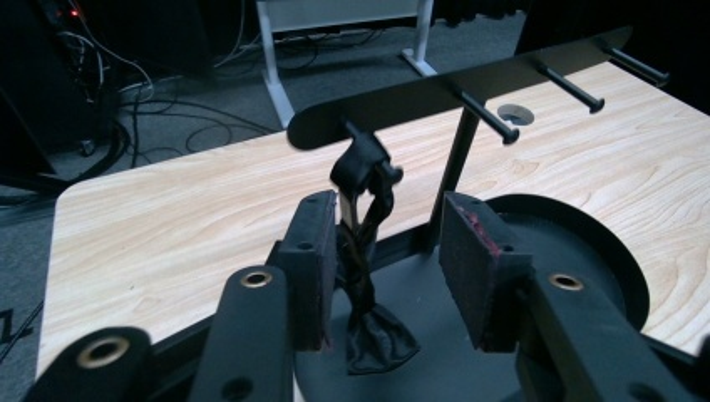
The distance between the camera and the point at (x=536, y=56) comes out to 0.199 m.
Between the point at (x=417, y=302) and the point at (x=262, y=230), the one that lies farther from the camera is the point at (x=262, y=230).
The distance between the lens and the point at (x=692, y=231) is 0.364 m.
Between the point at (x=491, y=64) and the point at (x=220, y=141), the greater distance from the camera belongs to the point at (x=220, y=141).
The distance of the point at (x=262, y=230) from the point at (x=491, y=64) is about 0.251 m.
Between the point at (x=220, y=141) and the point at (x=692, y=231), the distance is 1.348 m.
